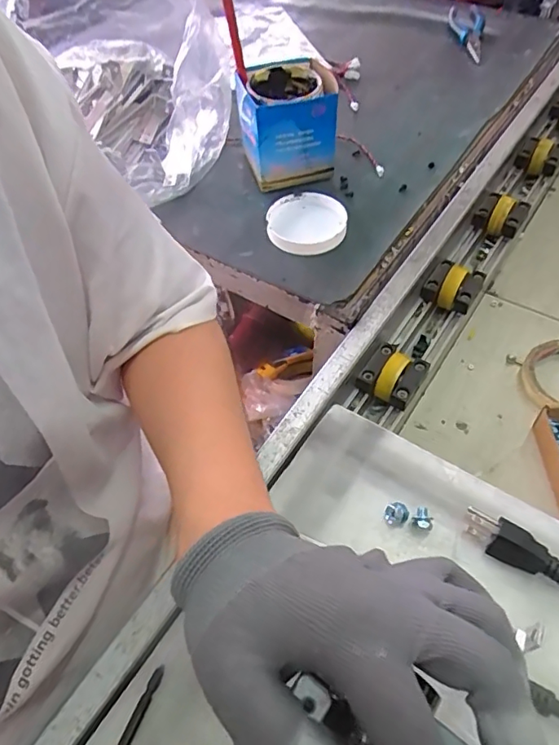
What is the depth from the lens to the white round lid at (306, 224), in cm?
57.0
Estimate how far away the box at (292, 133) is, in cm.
61.6
